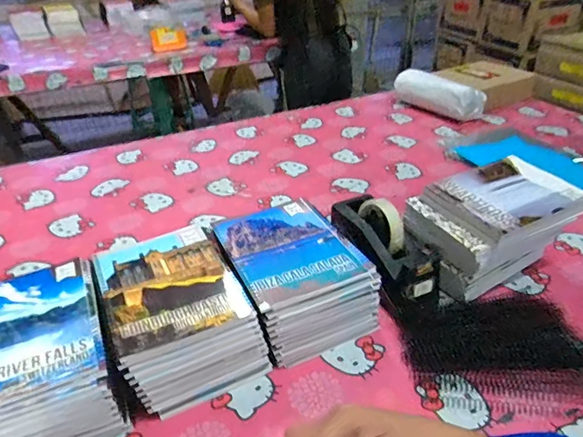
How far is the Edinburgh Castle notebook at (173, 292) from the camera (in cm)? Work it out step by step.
Edge pixels: (107, 324), (237, 281)
True span ≈ 17.0 cm
Apparent span = sqrt((237 - 107)^2 + (324 - 281)^2) = 137 px
Focal length ≈ 440 px
Depth = focal length * true span / apparent span = 440 * 17.0 / 137 = 54.6 cm
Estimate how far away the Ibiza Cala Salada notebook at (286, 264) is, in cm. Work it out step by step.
Edge pixels: (213, 228), (378, 288)
True span ≈ 24.1 cm
Apparent span = sqrt((378 - 213)^2 + (288 - 228)^2) = 176 px
Depth = focal length * true span / apparent span = 440 * 24.1 / 176 = 60.2 cm
